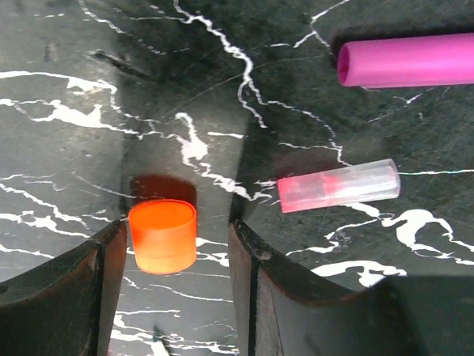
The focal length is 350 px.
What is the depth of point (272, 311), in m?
0.067
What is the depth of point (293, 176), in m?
0.128
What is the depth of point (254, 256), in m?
0.099
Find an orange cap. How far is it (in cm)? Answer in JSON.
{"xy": [161, 217], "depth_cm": 13.4}
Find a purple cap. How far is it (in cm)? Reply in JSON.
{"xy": [463, 58], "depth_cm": 8.2}
